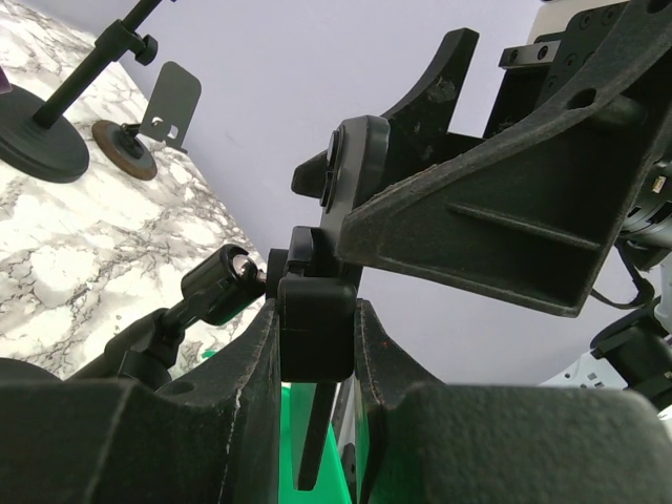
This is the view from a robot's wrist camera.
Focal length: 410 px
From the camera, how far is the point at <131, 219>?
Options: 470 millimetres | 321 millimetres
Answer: 470 millimetres
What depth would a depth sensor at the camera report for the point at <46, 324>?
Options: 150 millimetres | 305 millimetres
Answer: 305 millimetres
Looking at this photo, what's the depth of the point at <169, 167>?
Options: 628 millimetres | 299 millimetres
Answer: 628 millimetres
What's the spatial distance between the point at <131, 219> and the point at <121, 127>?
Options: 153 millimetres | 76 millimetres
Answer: 153 millimetres
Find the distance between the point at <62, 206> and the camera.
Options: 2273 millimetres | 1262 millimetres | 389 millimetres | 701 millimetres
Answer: 389 millimetres
